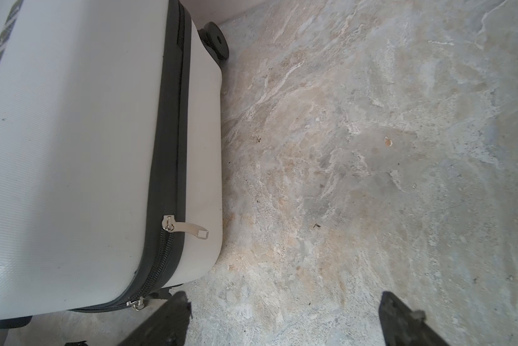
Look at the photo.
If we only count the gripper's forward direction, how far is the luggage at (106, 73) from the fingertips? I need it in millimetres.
135 millimetres
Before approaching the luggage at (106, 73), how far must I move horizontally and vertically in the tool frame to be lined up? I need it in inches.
left 5.5 inches and up 3.4 inches
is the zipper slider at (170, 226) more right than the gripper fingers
no
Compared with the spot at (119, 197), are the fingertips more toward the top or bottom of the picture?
bottom
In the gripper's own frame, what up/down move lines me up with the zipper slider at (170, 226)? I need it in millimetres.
down 32 millimetres
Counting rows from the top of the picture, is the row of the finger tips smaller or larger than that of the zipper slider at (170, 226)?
larger
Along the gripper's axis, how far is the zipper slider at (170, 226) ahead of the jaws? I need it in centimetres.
9.5 centimetres
